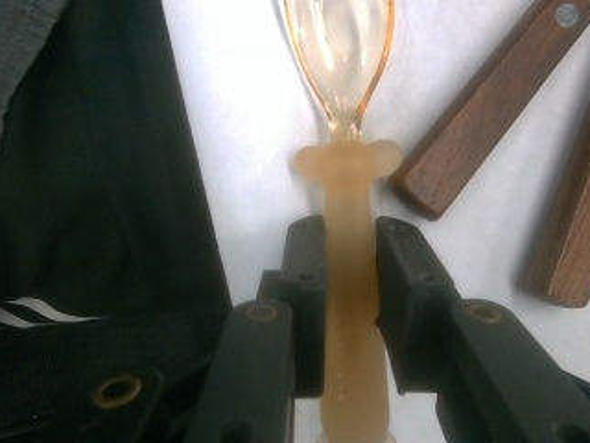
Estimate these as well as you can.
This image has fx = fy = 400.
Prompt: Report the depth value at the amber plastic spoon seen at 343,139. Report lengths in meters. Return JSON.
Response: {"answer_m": 0.090}

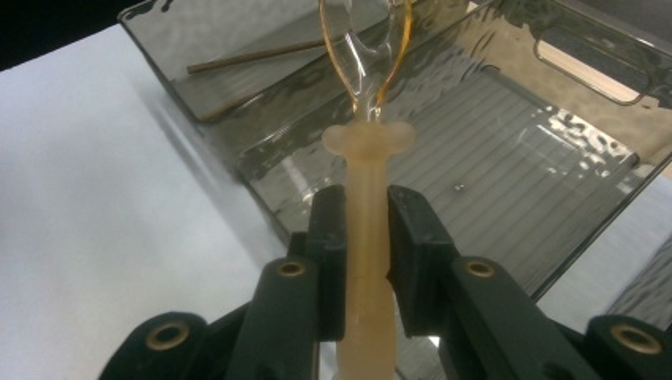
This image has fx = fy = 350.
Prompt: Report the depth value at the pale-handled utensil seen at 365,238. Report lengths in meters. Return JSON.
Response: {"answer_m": 0.082}

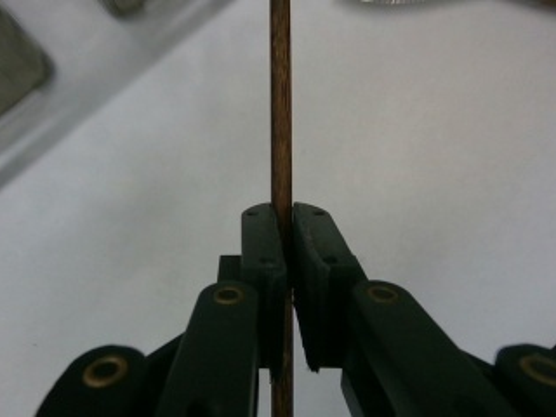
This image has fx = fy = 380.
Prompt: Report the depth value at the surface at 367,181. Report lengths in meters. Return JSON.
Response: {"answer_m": 0.180}

